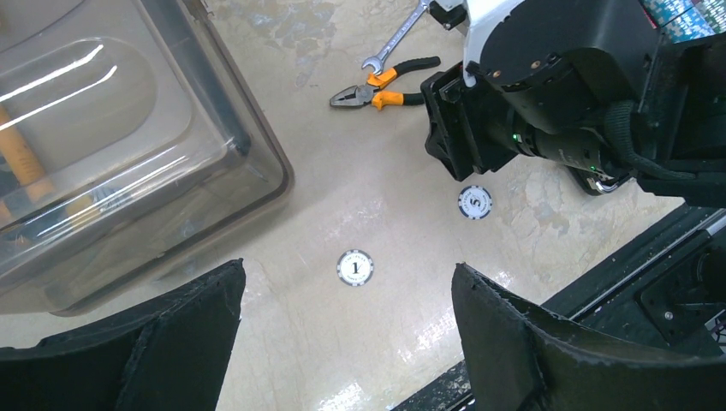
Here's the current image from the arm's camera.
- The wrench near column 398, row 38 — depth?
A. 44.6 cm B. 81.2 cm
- A
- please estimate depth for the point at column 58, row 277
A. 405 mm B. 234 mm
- B
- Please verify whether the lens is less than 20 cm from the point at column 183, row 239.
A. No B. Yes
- A
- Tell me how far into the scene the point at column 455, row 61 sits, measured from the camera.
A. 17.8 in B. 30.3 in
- A
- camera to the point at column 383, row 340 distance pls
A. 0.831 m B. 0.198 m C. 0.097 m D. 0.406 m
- D
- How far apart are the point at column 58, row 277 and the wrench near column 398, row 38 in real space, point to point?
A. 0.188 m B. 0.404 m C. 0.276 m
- B
